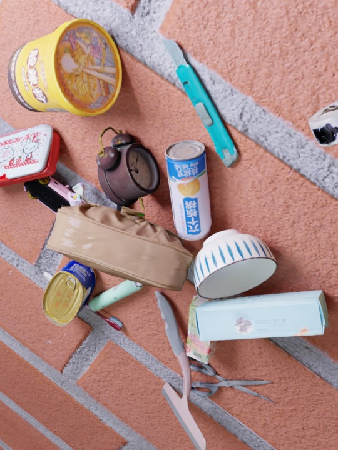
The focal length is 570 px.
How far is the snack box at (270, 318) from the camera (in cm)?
81.1
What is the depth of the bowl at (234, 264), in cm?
80.7
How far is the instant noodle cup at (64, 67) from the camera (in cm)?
75.5
